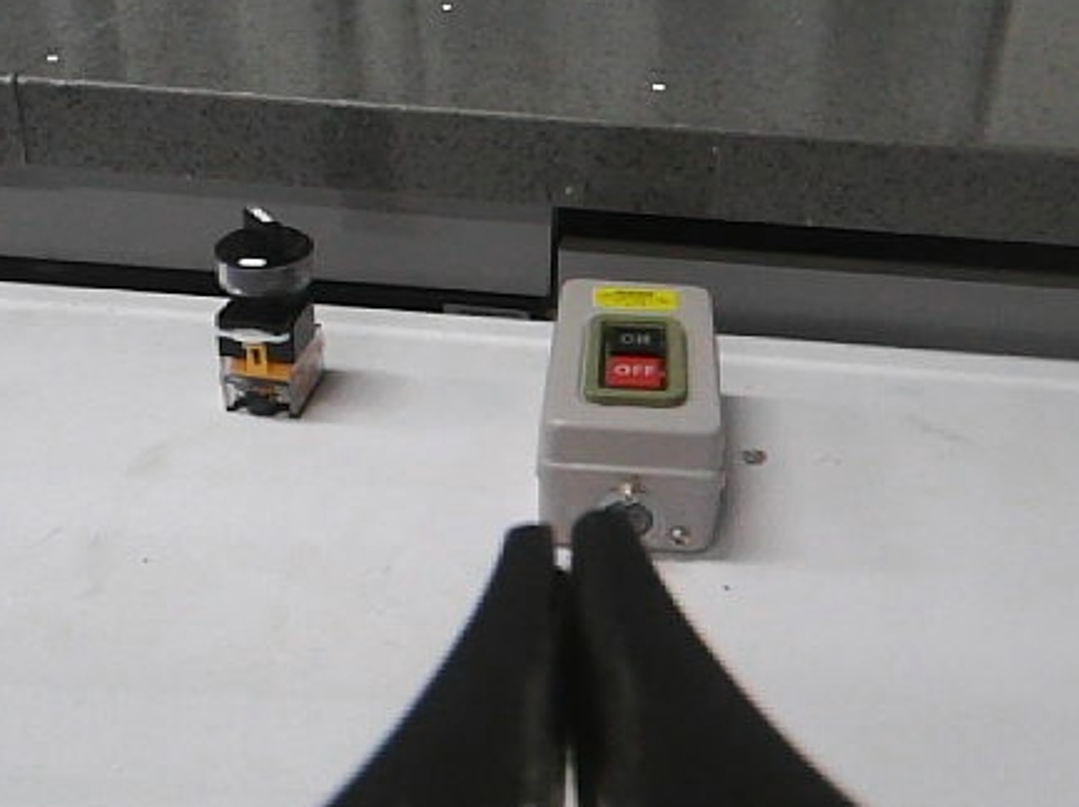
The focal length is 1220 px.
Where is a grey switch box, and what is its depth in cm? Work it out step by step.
Position in the image: (629, 437)
Edges: (544, 408), (721, 421)
Apparent span = sqrt((721 - 544)^2 + (421 - 408)^2) = 177 px
Physical span ≈ 5.5 cm
Depth = focal length * physical span / apparent span = 1220 * 5.5 / 177 = 37.9 cm
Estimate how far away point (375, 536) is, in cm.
40.3
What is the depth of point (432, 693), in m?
0.082
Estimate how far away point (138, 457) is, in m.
0.436
